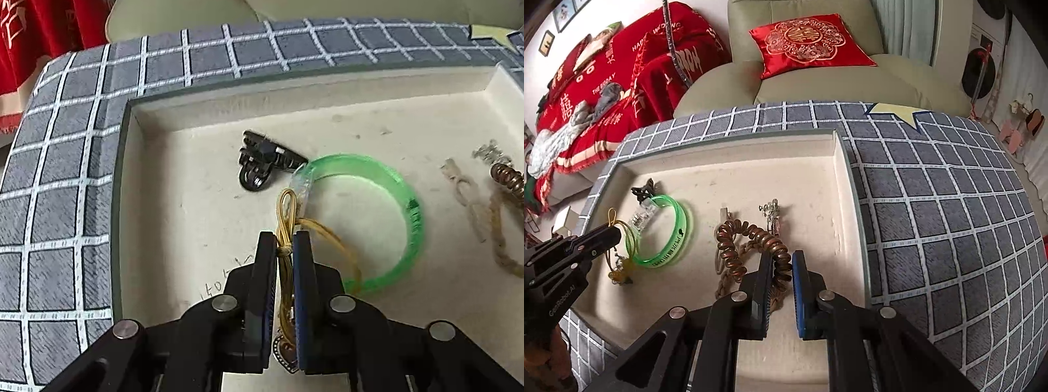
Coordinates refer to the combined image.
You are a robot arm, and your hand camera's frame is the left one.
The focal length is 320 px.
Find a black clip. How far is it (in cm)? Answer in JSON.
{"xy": [261, 160], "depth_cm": 16.8}
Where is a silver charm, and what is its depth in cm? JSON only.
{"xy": [489, 152], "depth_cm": 18.8}
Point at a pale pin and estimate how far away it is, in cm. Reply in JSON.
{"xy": [463, 182], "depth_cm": 18.1}
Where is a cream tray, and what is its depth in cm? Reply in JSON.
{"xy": [190, 115], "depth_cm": 19.1}
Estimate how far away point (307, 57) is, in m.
0.263
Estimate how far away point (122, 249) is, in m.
0.124
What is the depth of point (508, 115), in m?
0.220
